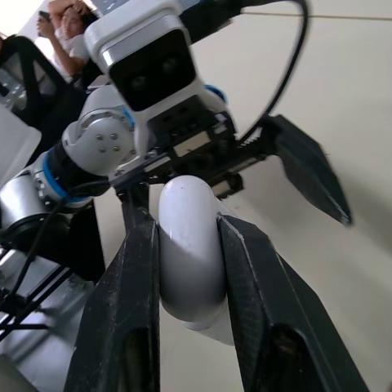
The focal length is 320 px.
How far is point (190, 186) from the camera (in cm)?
9.7
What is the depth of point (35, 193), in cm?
32.2
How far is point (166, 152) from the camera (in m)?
0.178
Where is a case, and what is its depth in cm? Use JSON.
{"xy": [187, 245], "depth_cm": 8.3}
